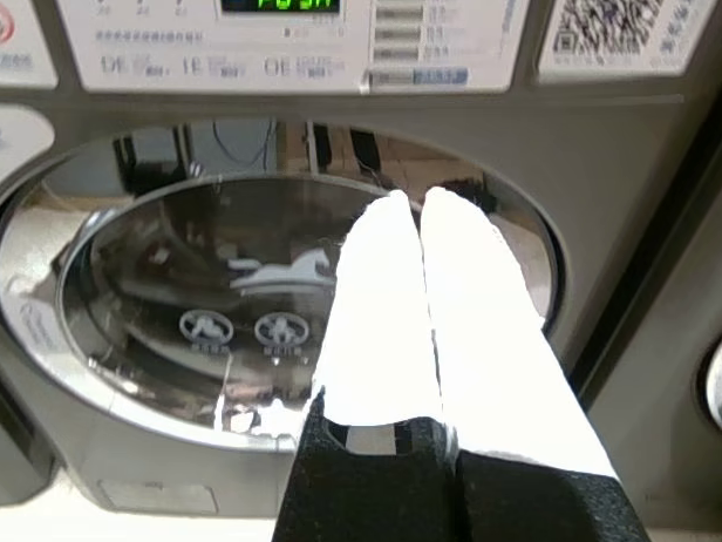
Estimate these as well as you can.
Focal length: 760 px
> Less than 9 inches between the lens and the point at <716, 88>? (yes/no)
no
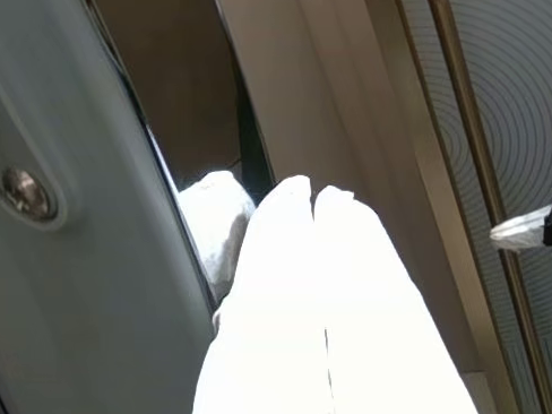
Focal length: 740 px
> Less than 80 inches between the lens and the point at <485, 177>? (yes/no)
yes
